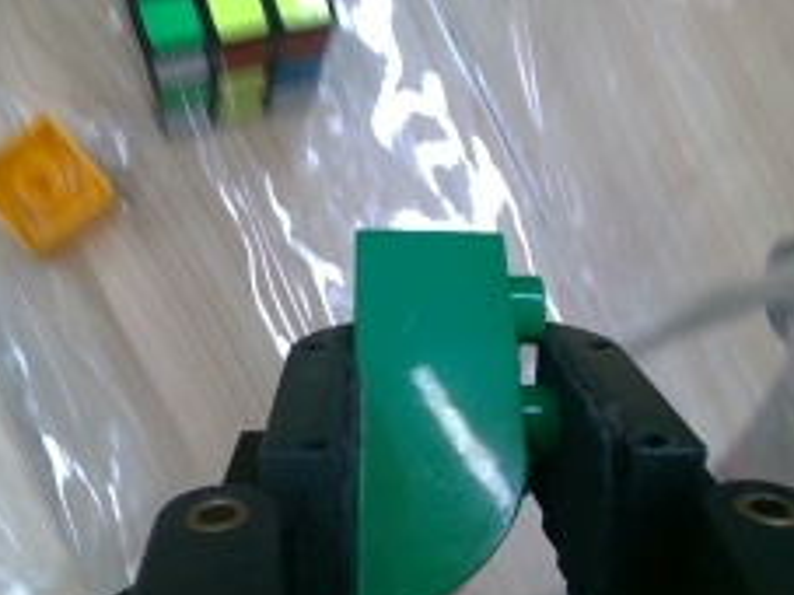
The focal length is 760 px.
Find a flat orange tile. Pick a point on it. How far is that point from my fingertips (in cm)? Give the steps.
Where the fingertips would meet: pixel (447, 377), depth ~ 11.2 cm
Flat orange tile: pixel (40, 180), depth ~ 23.3 cm
Forward = object depth - fingertip depth = 23.3 - 11.2 = 12.1 cm
Right of the fingertips ~ -11.5 cm
Down from the fingertips ~ -5.3 cm
Straight-line distance = sqrt(forward**2 + right**2 + down**2) = sqrt(12.1**2 + (-11.5)**2 + (-5.3)**2) = 17.5 cm
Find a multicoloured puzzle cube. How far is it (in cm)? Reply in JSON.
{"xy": [218, 1], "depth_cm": 21.0}
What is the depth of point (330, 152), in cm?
27.1
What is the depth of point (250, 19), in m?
0.211
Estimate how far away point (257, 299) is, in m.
0.261
